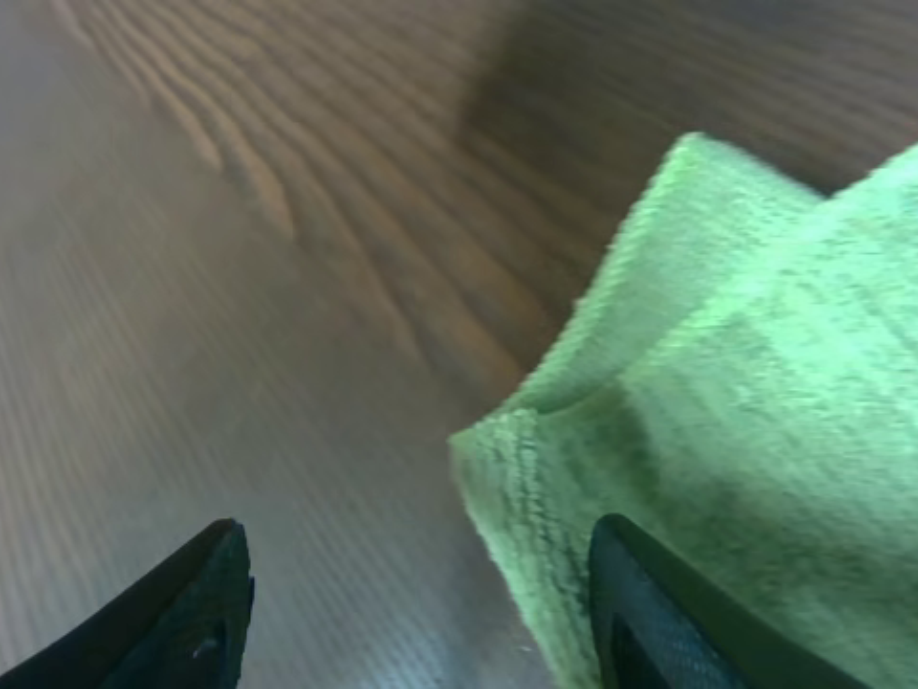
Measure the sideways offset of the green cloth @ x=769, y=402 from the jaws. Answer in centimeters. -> right 6.0 centimeters
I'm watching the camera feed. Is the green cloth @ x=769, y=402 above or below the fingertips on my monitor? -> above
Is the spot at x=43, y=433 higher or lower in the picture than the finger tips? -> higher
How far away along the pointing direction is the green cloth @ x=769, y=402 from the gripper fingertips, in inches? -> 0.7 inches
